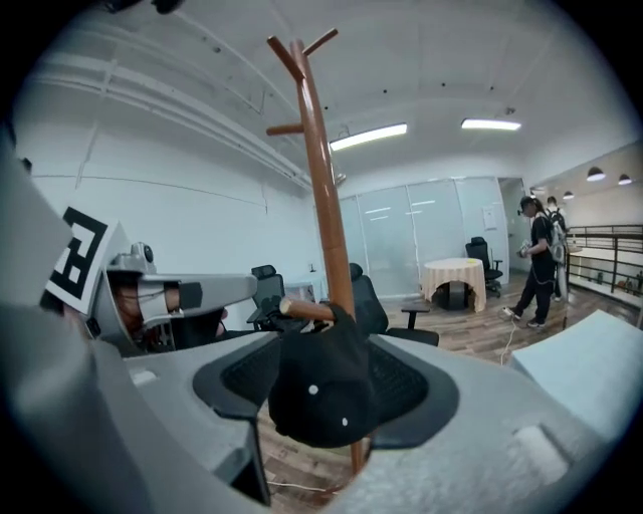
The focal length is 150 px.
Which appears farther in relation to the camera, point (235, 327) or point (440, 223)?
point (440, 223)

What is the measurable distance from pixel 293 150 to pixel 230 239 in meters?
2.250

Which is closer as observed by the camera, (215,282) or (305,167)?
(215,282)

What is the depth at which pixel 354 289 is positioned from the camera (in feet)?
4.222

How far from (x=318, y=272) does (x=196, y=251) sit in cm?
240.8

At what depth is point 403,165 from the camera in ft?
8.740

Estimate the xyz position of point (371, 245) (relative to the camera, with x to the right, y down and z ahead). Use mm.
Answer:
(1009, -254, 3138)

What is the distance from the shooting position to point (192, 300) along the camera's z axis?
0.301 ft

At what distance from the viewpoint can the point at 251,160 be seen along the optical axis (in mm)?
2101

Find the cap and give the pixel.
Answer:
[319,391]

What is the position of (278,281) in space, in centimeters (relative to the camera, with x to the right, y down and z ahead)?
(-61.6, 33.3, 202.0)

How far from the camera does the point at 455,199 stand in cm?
237.8

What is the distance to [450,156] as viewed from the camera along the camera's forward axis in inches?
89.06

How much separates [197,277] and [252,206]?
7.788 feet

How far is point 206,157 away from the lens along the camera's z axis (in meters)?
1.399

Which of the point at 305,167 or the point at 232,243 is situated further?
the point at 305,167

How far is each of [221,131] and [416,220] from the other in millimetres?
3414

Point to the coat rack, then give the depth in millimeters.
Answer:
(323,200), 175 millimeters

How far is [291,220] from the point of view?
3012mm
